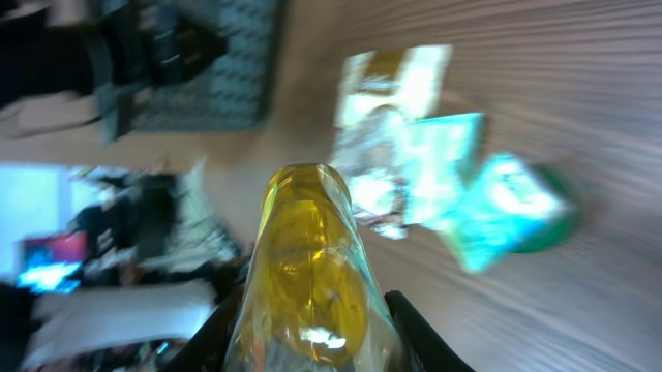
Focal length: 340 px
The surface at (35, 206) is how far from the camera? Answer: approx. 342.6 cm
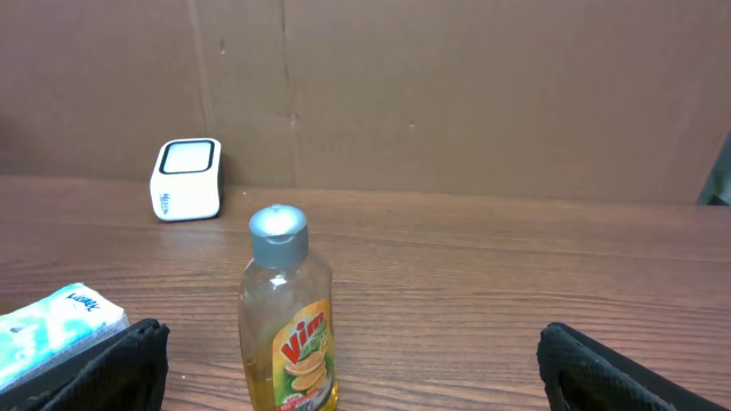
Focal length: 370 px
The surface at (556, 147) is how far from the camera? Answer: approx. 56.8 cm
